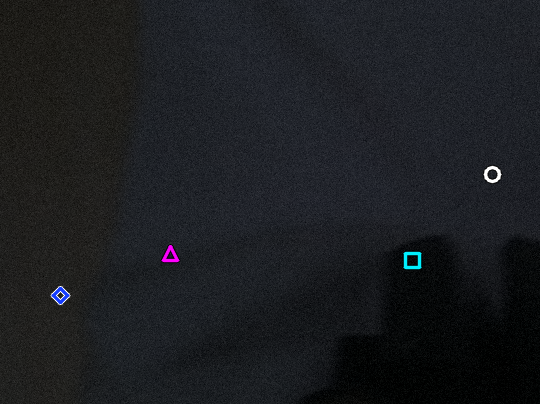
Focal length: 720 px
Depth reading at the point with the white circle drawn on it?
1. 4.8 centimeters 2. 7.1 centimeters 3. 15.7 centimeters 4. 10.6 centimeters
4. 10.6 centimeters
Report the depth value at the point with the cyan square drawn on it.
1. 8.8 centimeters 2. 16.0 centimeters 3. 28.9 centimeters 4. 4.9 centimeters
1. 8.8 centimeters
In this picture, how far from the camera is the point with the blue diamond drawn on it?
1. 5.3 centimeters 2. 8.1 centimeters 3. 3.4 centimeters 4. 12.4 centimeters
4. 12.4 centimeters
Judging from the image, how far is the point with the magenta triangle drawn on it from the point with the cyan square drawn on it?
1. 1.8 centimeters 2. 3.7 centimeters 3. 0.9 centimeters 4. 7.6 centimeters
2. 3.7 centimeters
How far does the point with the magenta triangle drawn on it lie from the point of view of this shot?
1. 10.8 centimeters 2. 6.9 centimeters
1. 10.8 centimeters
